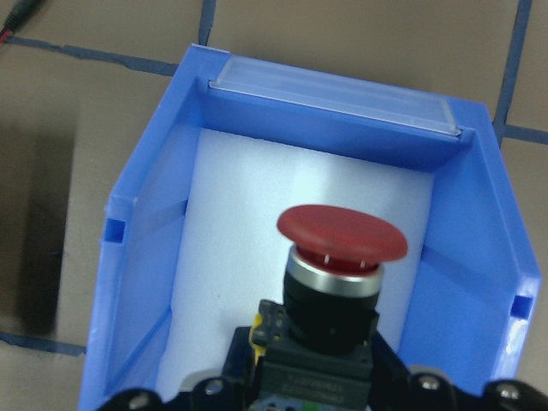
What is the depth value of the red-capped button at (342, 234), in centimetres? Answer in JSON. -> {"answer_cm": 12.4}
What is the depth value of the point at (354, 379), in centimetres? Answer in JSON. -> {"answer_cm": 11.5}
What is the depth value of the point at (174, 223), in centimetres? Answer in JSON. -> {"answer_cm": 26.2}
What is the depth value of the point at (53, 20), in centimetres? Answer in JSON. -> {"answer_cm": 30.6}
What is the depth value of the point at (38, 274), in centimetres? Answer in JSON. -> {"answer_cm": 32.6}
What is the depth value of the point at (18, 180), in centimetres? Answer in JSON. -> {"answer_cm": 31.8}
